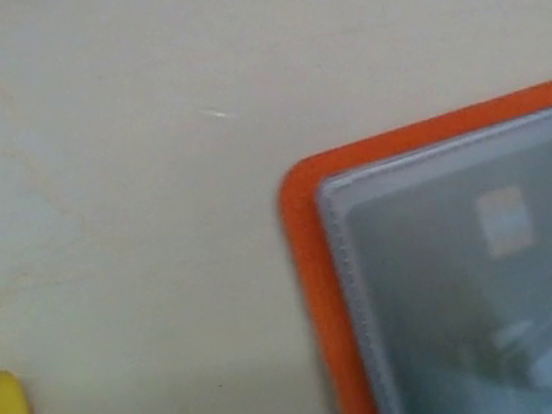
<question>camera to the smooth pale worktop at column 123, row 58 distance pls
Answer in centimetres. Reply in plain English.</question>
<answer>The smooth pale worktop at column 123, row 58 appears at a camera distance of 9.5 centimetres.</answer>
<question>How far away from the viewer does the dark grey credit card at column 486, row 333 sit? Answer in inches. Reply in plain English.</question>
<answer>The dark grey credit card at column 486, row 333 lies at roughly 3.9 inches from the camera.</answer>
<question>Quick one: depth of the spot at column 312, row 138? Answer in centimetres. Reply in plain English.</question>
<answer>Along the camera's viewing axis, the spot at column 312, row 138 is 9.8 centimetres out.</answer>
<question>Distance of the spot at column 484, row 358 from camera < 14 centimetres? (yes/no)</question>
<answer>yes</answer>
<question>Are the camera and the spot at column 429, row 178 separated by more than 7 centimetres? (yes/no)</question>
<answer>yes</answer>
